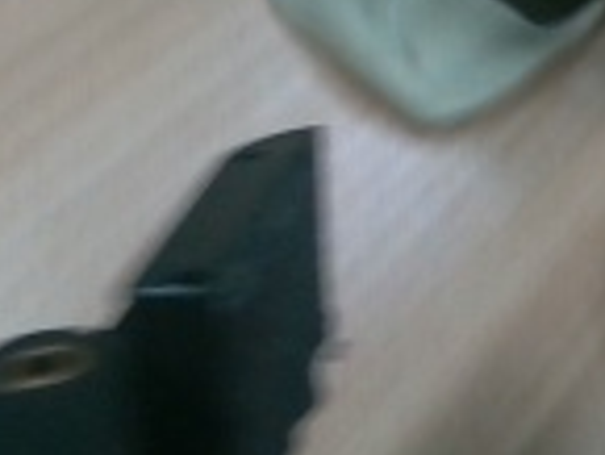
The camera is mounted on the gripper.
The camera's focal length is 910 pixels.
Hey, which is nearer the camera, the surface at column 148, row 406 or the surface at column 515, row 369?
The surface at column 148, row 406.
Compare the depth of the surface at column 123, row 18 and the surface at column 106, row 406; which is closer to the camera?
The surface at column 106, row 406.
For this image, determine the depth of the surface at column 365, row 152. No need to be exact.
16 cm.
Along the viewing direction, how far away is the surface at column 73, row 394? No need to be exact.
7 cm.
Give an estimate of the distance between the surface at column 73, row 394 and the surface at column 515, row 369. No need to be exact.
9 cm.
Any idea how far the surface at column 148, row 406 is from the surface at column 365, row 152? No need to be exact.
9 cm.
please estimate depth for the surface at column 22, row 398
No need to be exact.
7 cm.
